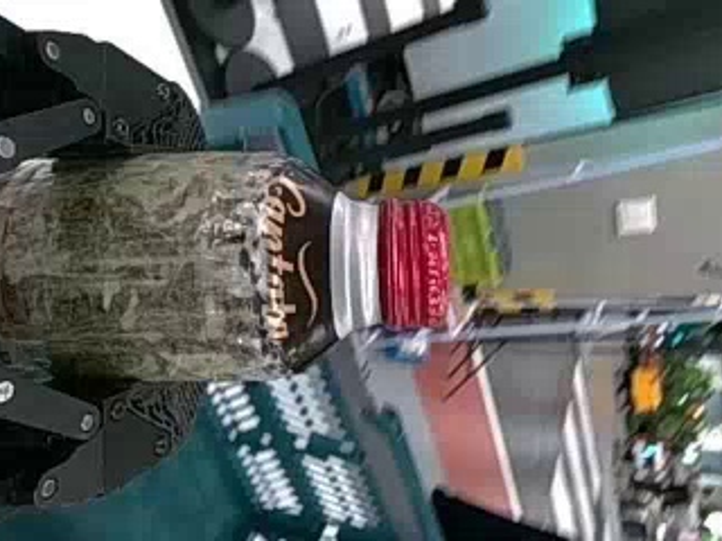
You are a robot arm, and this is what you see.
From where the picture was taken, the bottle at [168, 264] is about 0.128 meters away.
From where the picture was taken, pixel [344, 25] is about 2.405 meters away.
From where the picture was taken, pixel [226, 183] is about 0.132 meters away.
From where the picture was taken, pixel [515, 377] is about 3.291 meters away.
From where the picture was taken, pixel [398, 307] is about 0.142 meters away.
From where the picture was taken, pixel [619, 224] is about 1.847 meters away.
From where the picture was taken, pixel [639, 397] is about 3.101 meters away.
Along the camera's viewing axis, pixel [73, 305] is 0.134 meters out.
